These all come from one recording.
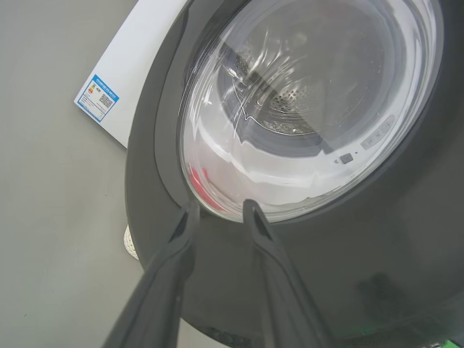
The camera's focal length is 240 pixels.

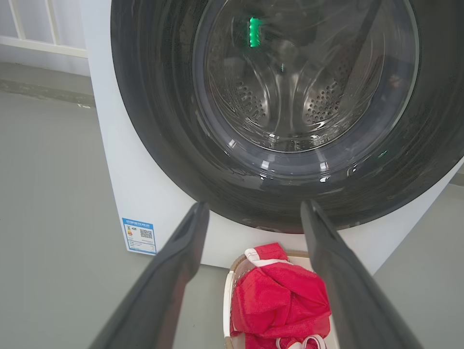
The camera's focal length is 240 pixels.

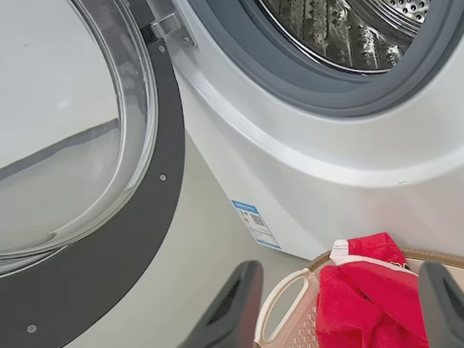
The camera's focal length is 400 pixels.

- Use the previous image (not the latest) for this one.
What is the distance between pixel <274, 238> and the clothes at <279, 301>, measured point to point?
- That's roughly 12.4 centimetres.
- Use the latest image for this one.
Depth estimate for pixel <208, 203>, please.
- Estimated at 108.0 centimetres.
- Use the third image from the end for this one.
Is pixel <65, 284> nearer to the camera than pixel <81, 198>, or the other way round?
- pixel <65, 284>
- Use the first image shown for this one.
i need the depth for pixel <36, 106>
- That's 48.3 centimetres.
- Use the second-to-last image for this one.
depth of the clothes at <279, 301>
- I'd say 43.1 centimetres.
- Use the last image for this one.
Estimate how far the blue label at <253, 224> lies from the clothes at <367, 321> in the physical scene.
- Roughly 37.8 centimetres in a straight line.
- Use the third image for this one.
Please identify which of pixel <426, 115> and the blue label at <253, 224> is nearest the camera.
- Pixel <426, 115> is the nearer one.
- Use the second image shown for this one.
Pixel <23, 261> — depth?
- Depth: 51.5 centimetres.
